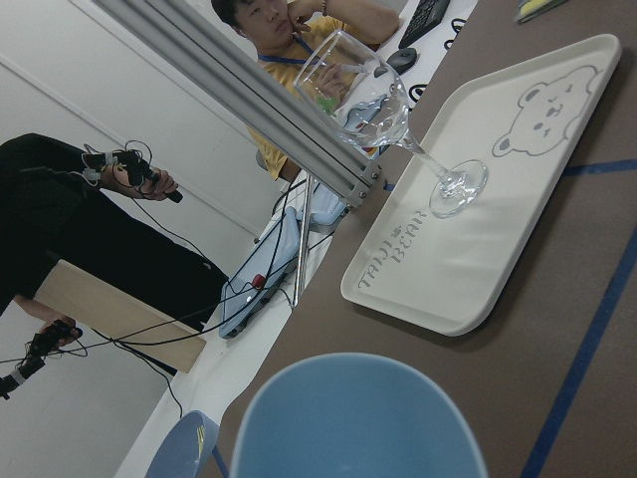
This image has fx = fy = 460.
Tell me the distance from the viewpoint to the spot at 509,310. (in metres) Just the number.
0.339

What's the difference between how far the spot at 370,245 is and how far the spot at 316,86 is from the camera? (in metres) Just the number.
0.151

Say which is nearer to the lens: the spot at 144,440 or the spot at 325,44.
spot at 325,44

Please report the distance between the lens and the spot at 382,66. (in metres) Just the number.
0.393

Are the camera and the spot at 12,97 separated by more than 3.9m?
No.

